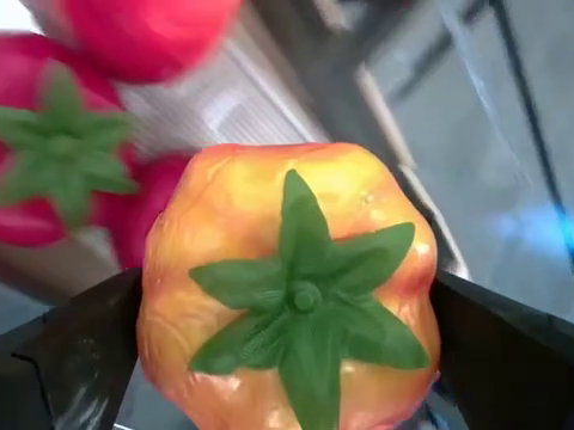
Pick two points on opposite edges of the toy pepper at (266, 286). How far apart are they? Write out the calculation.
True span ≈ 6.3 cm
Opposite edges: (144, 286), (428, 286)
Apparent span = 428 - 144 = 284 px
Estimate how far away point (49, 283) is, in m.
0.179
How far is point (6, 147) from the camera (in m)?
0.109
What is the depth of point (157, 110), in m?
0.182
